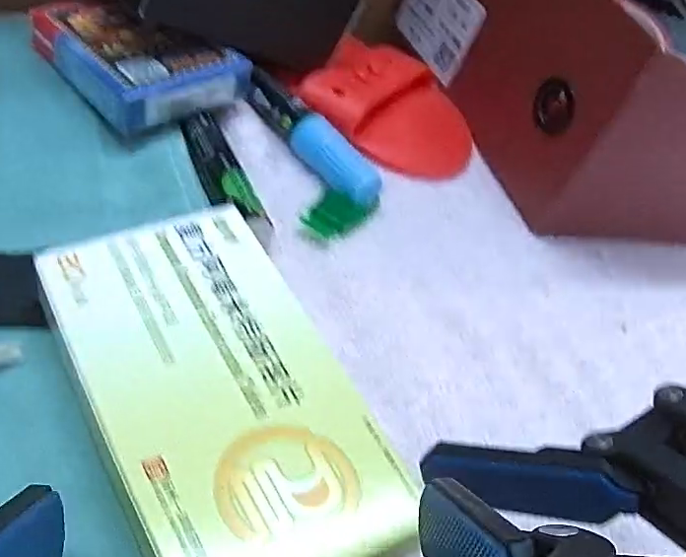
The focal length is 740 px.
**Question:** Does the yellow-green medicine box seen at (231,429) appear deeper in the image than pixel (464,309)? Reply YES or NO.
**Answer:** NO.

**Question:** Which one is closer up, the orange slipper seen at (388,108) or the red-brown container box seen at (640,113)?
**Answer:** red-brown container box

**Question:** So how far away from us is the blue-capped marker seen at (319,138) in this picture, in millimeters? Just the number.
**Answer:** 293

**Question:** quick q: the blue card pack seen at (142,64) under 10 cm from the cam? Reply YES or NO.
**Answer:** NO.

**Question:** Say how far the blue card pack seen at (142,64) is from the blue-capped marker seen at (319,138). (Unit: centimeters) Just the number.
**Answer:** 7.6

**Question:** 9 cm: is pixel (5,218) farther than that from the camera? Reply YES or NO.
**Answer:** YES.

